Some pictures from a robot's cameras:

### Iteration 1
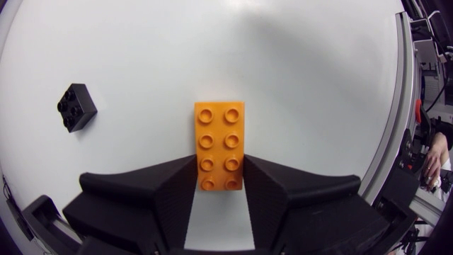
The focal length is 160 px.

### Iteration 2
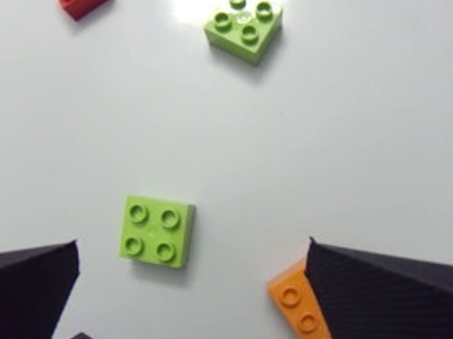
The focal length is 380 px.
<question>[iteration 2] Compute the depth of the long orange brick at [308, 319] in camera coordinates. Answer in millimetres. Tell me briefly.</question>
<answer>Along the camera's viewing axis, the long orange brick at [308, 319] is 159 millimeters out.</answer>
